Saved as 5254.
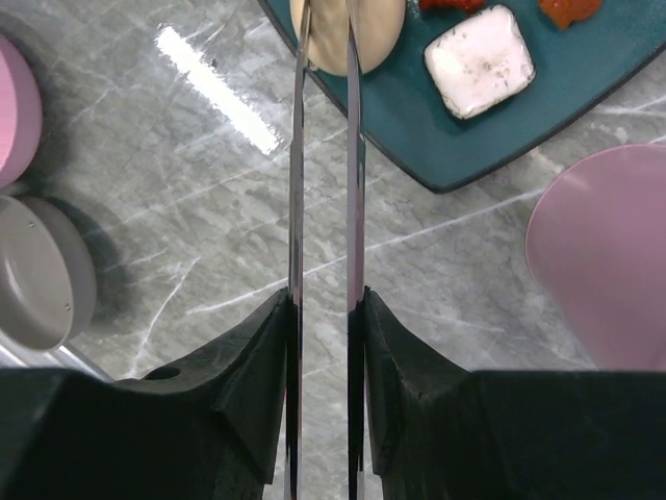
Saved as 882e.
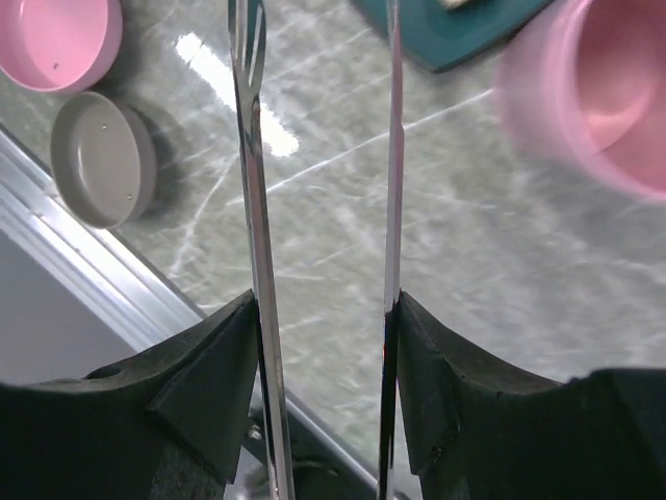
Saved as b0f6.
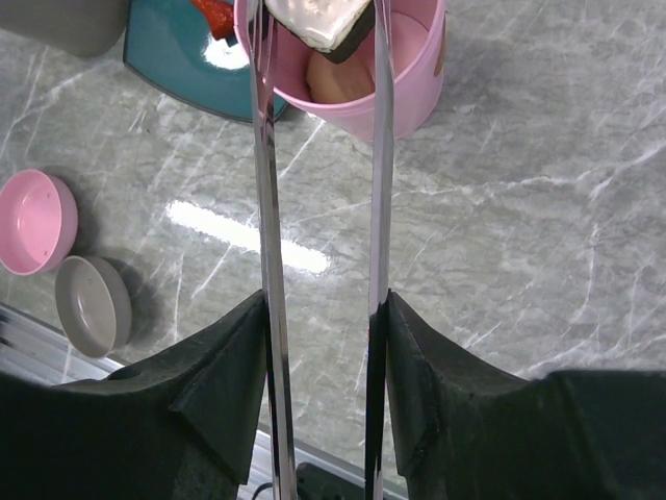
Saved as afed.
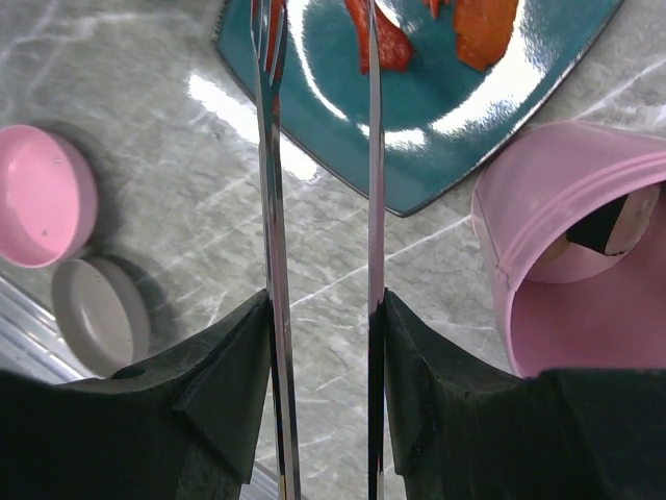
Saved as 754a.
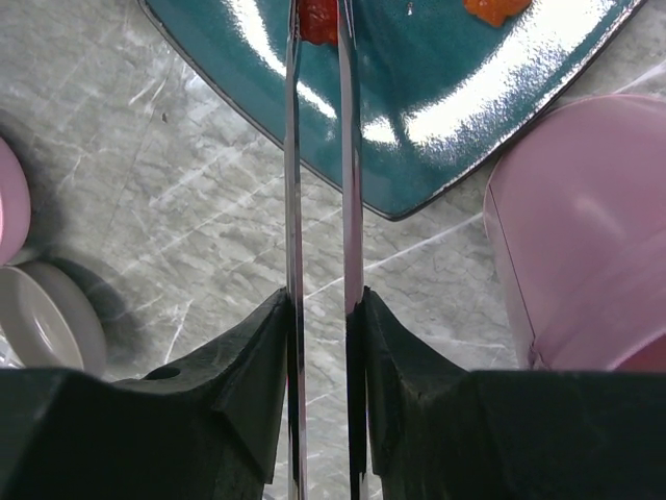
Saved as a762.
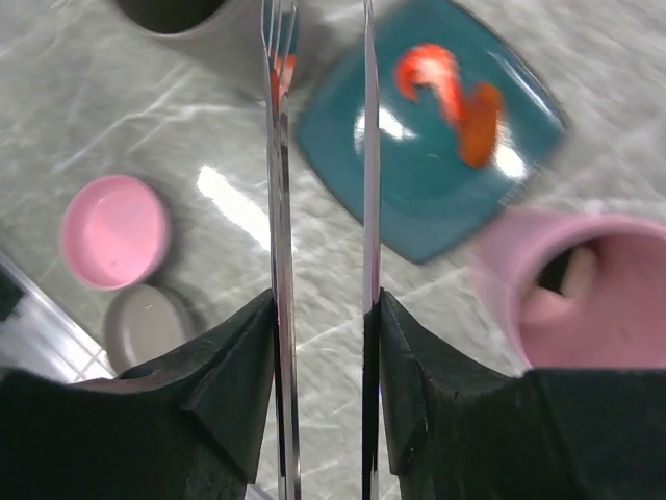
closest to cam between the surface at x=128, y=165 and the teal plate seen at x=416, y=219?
the teal plate seen at x=416, y=219
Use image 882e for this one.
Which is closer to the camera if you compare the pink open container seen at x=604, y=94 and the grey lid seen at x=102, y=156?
the pink open container
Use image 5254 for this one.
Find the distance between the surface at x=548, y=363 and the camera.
27 centimeters
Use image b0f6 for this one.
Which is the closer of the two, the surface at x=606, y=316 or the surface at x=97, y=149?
the surface at x=606, y=316
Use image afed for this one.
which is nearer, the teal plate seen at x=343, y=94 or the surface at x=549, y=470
the surface at x=549, y=470
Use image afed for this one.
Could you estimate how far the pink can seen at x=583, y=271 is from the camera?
26 centimeters
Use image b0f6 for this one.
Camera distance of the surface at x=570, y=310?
34 centimeters
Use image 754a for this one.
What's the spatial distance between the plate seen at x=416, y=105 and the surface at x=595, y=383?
17 centimeters
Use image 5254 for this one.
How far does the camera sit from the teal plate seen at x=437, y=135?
22 centimeters
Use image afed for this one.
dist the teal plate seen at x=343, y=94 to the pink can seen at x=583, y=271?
19 centimeters
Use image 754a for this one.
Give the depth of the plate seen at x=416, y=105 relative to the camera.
19 centimeters
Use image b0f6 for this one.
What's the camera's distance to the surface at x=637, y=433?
3 centimeters
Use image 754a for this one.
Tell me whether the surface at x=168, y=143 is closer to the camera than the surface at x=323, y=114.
nope
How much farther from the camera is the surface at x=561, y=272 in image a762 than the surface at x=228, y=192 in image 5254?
8 centimeters
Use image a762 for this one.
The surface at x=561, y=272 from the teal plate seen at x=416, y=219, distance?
13 centimeters
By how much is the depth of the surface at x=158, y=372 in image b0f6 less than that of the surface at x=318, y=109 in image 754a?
12 centimeters
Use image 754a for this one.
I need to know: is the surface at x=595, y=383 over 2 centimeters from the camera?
yep
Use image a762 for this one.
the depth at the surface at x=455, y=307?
38 centimeters
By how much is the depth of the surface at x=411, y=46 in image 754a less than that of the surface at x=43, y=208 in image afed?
16 centimeters
